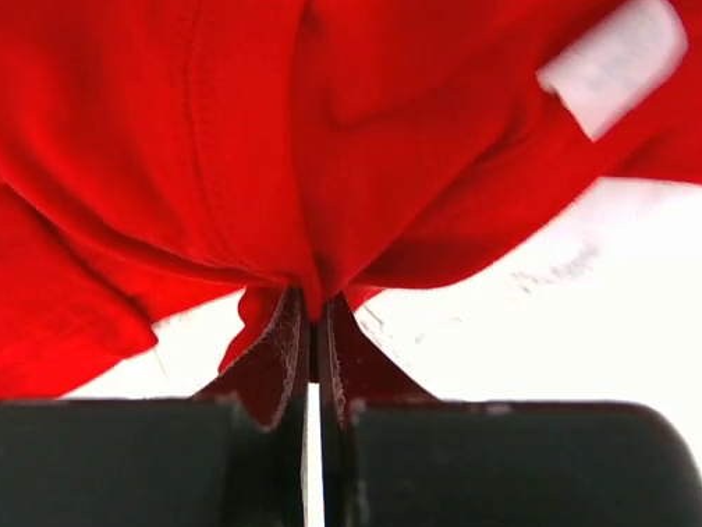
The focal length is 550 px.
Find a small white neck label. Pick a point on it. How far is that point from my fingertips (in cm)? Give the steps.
Where the fingertips would meet: pixel (316, 299), depth ~ 14.9 cm
Small white neck label: pixel (612, 69), depth ~ 12.2 cm
Forward = object depth - fingertip depth = 12.2 - 14.9 = -2.7 cm
Right of the fingertips ~ 6.7 cm
Down from the fingertips ~ -5.5 cm
Total distance = sqrt(forward**2 + right**2 + down**2) = sqrt((-2.7)**2 + 6.7**2 + (-5.5)**2) = 9.1 cm
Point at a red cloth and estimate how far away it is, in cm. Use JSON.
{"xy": [163, 99], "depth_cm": 13.1}
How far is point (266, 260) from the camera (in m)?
0.141
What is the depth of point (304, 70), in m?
0.131
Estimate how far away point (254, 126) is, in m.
0.131
